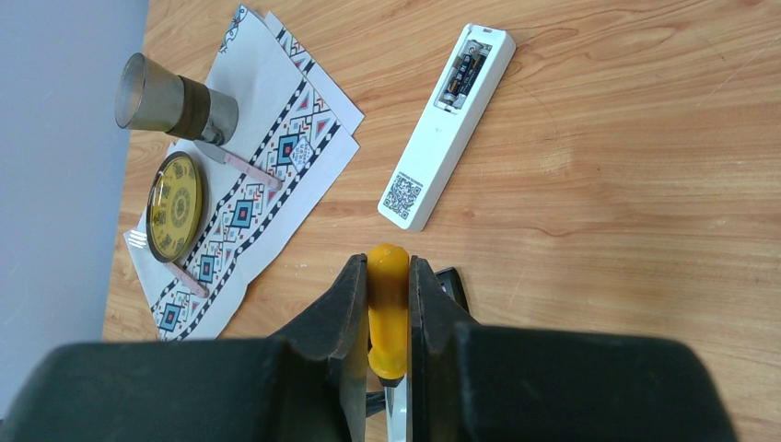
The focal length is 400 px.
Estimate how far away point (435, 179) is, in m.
0.276
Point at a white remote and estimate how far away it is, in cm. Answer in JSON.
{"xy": [483, 50], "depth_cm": 26.3}
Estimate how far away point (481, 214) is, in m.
0.271
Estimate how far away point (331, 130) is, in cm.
37.3
